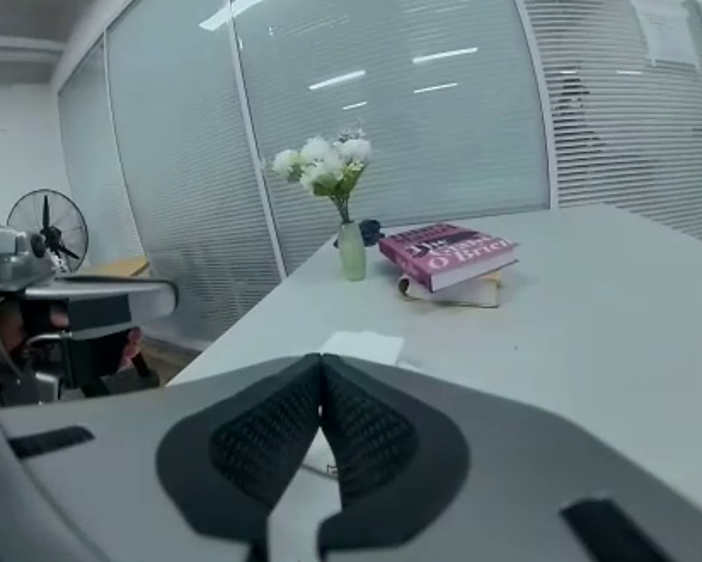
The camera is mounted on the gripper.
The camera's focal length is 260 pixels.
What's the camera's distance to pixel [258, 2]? approx. 632 millimeters
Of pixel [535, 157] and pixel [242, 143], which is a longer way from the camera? pixel [242, 143]
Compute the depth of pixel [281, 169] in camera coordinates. approx. 420 millimeters
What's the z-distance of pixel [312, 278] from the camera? approx. 611 millimeters
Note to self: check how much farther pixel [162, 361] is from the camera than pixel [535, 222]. approx. 928 millimeters
